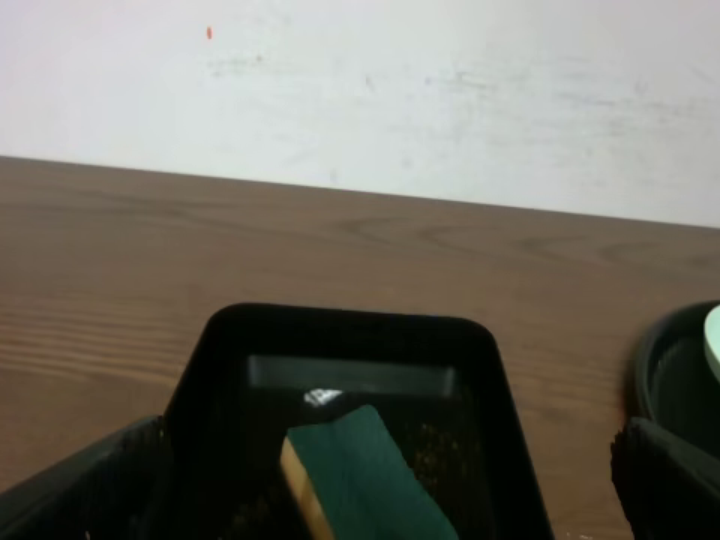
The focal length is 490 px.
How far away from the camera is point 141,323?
37.7 cm

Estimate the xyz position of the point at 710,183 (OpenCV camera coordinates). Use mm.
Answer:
(434, -107, 570)

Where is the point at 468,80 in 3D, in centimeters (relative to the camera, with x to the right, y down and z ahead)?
(12.1, -21.0, 53.2)

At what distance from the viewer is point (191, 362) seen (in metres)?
0.282

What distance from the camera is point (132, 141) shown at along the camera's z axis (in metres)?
0.605

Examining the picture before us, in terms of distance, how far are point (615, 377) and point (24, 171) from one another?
66.5 centimetres

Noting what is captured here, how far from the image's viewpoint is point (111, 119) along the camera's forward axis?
594 mm

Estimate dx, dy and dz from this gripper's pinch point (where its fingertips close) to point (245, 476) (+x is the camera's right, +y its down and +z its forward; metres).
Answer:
(-0.068, 0.078, 0.174)

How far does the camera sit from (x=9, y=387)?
317 mm

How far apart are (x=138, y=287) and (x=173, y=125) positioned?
0.258 meters

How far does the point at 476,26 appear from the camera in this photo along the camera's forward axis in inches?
19.86

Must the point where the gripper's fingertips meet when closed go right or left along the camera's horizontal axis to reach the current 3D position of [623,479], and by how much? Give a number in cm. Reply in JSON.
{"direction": "right", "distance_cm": 4.5}

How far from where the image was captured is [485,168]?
582 mm

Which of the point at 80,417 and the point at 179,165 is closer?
the point at 80,417

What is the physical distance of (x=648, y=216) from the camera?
1.964ft

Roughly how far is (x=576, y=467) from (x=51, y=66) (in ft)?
2.154

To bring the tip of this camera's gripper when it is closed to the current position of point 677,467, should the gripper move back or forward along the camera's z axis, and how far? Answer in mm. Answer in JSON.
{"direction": "back", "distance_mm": 22}

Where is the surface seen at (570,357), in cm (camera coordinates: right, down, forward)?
(16.5, 6.9, 37.0)

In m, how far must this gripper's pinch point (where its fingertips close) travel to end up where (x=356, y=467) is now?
0.158

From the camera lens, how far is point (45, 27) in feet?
1.801

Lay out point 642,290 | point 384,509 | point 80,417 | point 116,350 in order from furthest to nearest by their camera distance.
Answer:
1. point 642,290
2. point 116,350
3. point 80,417
4. point 384,509

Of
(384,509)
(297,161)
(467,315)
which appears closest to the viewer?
(384,509)

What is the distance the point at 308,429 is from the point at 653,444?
198 millimetres

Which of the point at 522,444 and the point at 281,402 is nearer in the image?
the point at 522,444

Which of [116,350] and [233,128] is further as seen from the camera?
[233,128]

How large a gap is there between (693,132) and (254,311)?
0.541m

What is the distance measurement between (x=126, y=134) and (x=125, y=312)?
1.008 ft
